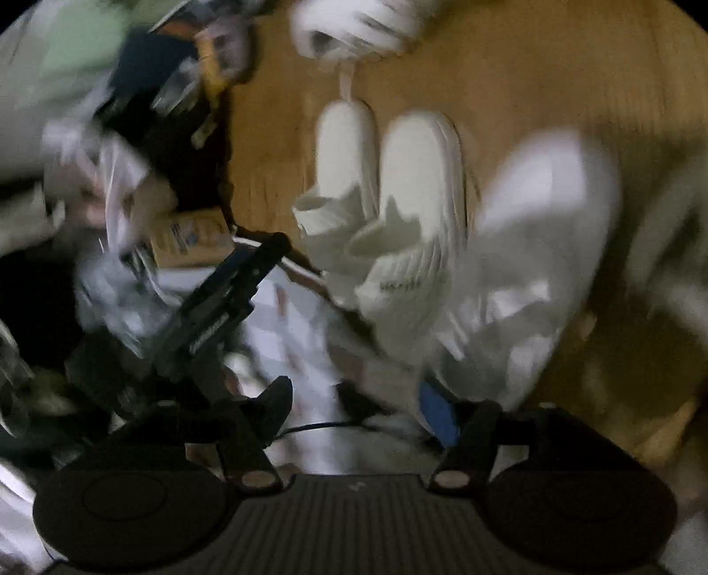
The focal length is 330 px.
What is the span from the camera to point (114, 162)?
1.454 feet

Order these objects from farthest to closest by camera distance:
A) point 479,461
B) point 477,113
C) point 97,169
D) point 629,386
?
point 97,169 > point 477,113 > point 629,386 > point 479,461

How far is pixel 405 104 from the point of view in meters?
0.337

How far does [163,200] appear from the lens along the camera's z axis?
0.570 m

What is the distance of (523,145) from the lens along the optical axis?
9.96 inches

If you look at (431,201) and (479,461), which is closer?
(479,461)

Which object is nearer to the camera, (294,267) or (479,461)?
(479,461)

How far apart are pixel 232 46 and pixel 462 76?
0.557m

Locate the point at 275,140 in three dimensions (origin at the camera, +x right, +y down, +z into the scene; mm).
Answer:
(-146, -301, 533)

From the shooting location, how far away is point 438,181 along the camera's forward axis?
11.99 inches

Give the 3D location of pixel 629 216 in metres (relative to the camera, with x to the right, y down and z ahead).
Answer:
(0.223, -0.075, 0.196)

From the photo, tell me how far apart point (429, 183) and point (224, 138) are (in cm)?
61.5

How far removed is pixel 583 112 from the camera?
203 mm

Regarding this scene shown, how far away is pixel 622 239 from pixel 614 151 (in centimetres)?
7.6

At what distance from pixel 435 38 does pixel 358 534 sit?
44.0 cm

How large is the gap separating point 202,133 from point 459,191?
2.090 ft

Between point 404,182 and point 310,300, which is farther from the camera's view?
point 310,300

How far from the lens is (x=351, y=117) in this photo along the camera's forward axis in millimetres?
369

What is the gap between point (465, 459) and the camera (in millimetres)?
65

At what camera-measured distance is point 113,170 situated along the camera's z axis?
44.6cm

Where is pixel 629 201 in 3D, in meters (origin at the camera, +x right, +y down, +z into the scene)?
(0.223, -0.088, 0.194)

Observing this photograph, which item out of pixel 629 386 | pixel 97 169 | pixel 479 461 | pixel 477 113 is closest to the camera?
pixel 479 461

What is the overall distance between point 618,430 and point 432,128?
1.124 ft
